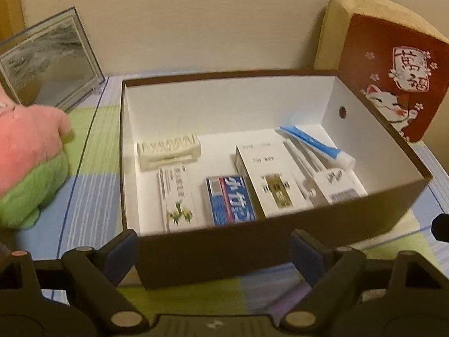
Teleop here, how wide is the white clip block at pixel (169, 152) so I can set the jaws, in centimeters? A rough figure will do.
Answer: 3 centimeters.
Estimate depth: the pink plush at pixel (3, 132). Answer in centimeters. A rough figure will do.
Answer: 27 centimeters.
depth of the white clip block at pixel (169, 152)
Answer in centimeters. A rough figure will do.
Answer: 40 centimeters.
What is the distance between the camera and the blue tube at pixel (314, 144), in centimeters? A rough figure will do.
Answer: 44 centimeters.
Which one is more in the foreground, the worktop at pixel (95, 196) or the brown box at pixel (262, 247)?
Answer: The brown box.
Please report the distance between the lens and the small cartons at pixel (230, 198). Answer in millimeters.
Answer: 361 millimeters.
